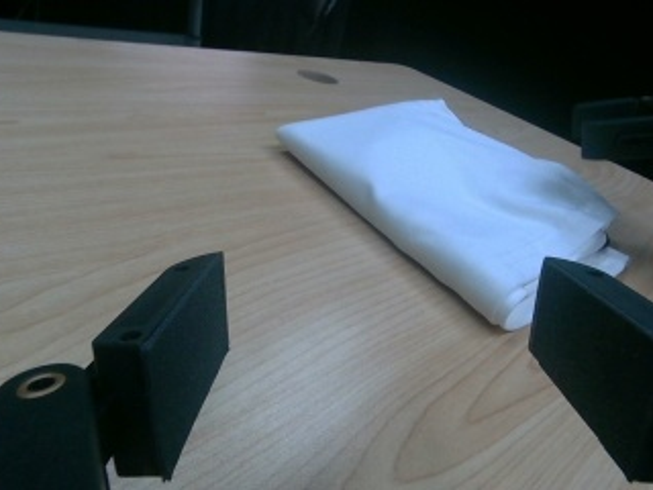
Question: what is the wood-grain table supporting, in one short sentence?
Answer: a folded white cloth is lying on the table.

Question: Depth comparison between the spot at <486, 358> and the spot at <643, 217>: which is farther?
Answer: The spot at <643, 217>, I'd say.

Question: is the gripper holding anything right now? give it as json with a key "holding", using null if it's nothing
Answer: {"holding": null}

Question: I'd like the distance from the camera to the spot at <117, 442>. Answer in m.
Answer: Roughly 0.064 meters from the viewpoint.

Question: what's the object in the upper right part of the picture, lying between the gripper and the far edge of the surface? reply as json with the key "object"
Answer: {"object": "folded white cloth"}

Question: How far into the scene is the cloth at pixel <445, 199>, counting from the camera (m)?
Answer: Its depth is about 0.264 meters.

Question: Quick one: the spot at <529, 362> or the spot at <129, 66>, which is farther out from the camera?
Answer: the spot at <129, 66>

